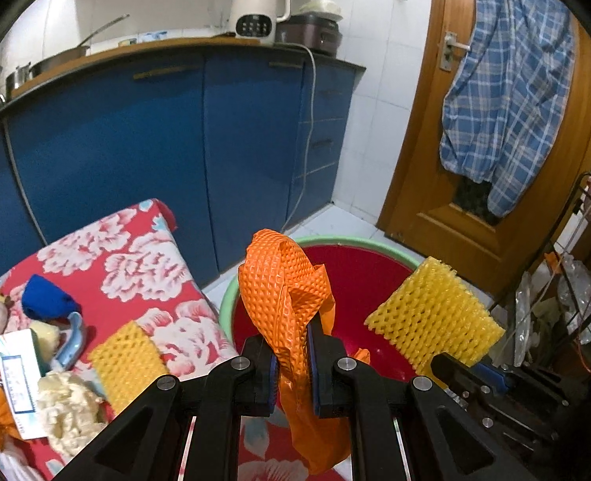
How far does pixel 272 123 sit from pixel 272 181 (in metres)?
0.221

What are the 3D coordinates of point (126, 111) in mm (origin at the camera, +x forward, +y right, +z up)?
(358, -345, 270)

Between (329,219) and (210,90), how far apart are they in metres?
0.905

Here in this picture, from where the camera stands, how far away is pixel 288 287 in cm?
9.6

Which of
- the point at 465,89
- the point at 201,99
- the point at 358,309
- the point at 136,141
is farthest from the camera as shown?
the point at 465,89

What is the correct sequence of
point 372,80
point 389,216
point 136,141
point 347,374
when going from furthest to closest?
1. point 389,216
2. point 372,80
3. point 136,141
4. point 347,374

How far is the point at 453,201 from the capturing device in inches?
35.23

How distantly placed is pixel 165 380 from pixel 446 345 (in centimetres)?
16.4

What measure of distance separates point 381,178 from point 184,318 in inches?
45.02

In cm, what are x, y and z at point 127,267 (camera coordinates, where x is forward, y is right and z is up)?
(21.9, -18.5, -2.7)

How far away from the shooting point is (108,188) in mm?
408

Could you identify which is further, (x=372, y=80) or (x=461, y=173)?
(x=372, y=80)

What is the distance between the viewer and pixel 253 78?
1.845 ft

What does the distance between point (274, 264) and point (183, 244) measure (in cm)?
66.3

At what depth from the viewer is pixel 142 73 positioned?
33.2cm

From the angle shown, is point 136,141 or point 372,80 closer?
point 136,141

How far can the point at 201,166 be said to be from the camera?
598 mm

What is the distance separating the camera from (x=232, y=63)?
0.485 meters

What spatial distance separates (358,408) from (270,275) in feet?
0.189

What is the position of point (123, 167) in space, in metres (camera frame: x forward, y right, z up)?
(0.419, -0.374, 0.166)

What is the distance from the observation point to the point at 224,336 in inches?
7.15

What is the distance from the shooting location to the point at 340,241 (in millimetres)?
318

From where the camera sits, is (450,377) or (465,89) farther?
(465,89)
